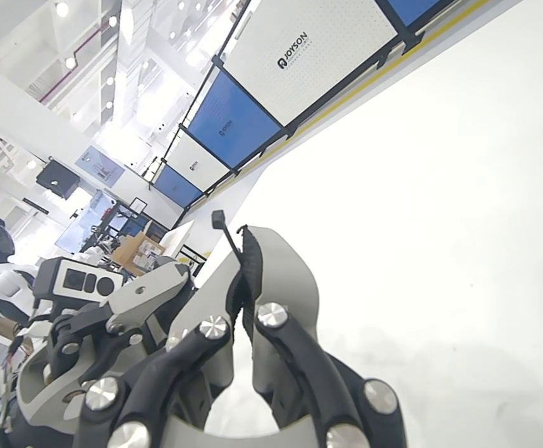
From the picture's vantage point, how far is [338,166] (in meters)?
0.417

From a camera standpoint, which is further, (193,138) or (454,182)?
(193,138)

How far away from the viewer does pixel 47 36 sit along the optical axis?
4357mm

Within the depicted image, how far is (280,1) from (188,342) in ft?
8.866

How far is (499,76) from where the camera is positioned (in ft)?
0.928

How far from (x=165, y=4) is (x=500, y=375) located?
659.0 cm

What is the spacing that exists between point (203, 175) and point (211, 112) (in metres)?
1.253

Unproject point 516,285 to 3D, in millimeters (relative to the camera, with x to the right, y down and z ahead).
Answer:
(130, 34, 160)

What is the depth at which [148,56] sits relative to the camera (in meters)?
5.372

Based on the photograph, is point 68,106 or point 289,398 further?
point 68,106

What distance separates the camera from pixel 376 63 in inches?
90.91

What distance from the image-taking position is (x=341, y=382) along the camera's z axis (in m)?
0.069

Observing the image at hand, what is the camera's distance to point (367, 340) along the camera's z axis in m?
0.202

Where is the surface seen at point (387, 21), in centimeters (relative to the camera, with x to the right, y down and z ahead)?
(75.2, -131.5, 208.0)

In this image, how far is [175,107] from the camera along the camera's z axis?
5632mm

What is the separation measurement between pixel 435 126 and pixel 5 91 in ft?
17.200

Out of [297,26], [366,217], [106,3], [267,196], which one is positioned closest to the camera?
[366,217]

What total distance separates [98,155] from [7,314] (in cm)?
393.7

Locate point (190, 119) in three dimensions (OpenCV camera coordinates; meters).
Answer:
(-1.011, -1.297, 3.657)

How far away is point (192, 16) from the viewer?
5304 millimetres

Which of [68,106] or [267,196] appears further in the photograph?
[68,106]

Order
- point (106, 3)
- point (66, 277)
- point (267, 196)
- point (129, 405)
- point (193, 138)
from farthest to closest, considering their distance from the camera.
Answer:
point (106, 3), point (193, 138), point (267, 196), point (66, 277), point (129, 405)

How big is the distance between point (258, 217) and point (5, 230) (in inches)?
66.06
